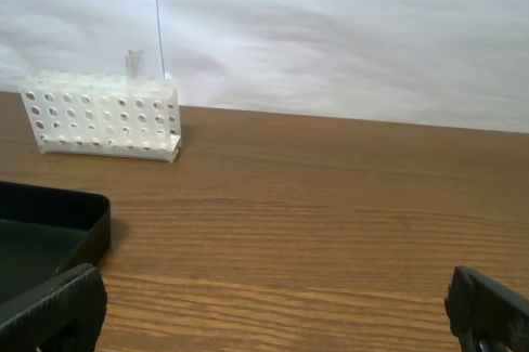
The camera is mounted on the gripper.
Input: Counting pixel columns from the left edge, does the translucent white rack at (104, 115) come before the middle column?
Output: yes
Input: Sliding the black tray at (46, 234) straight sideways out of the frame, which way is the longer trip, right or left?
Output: right
